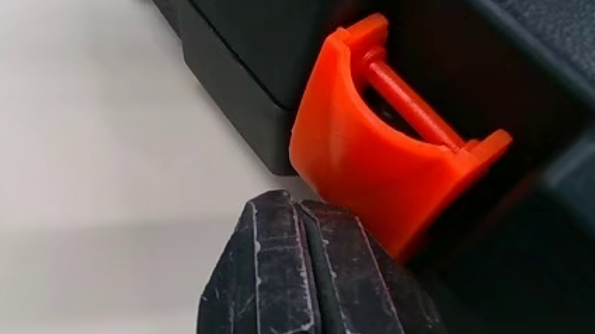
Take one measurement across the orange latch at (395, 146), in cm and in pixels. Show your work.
True span ≈ 2.8 cm
Endpoints: (312, 69), (453, 200)
Span in pixels = √((453 − 312)² + (200 − 69)²) = 192 px
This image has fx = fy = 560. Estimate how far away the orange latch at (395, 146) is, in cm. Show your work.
Distance from the camera = focal length × true span ÷ span in pixels = 560 × 2.8 ÷ 192 = 8.2 cm
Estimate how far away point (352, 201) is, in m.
0.087
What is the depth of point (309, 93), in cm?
8.5
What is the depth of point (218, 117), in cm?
13.5
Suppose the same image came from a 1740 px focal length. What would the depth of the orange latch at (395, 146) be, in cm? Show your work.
Distance from the camera = focal length × true span ÷ span in pixels = 1740 × 2.8 ÷ 192 = 25.4 cm
